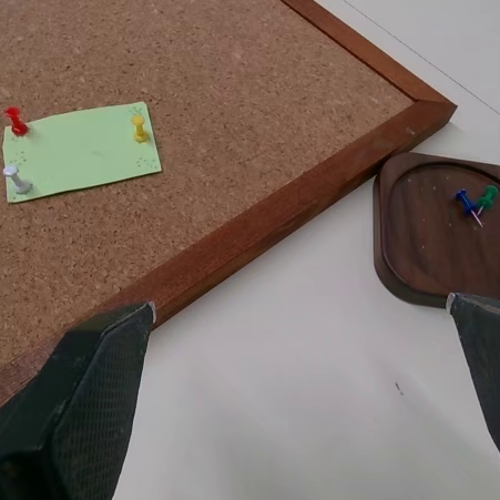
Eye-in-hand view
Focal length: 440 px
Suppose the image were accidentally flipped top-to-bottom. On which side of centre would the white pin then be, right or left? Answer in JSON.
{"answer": "left"}

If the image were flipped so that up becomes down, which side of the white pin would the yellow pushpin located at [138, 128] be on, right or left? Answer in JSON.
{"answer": "right"}

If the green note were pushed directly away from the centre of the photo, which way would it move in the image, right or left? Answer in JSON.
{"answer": "left"}

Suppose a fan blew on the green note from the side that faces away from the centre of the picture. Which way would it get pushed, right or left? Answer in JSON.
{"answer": "right"}

